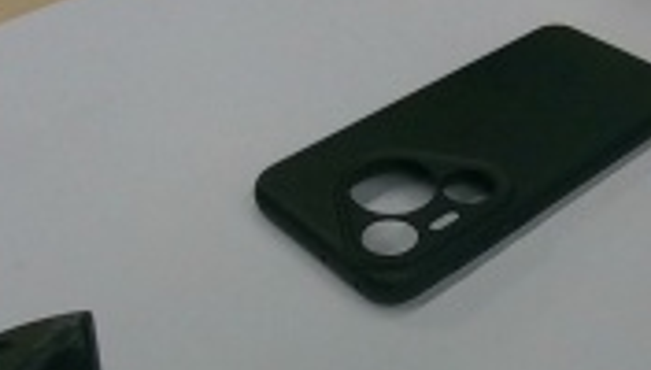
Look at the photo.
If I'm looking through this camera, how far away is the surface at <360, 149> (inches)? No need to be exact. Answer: 11 in.
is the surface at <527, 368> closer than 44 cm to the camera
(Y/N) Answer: Y.
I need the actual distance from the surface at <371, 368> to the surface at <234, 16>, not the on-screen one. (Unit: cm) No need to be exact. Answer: 22 cm.
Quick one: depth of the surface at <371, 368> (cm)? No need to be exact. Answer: 22 cm.
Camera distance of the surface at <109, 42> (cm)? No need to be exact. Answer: 38 cm.
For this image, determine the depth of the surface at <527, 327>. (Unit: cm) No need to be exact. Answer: 23 cm.
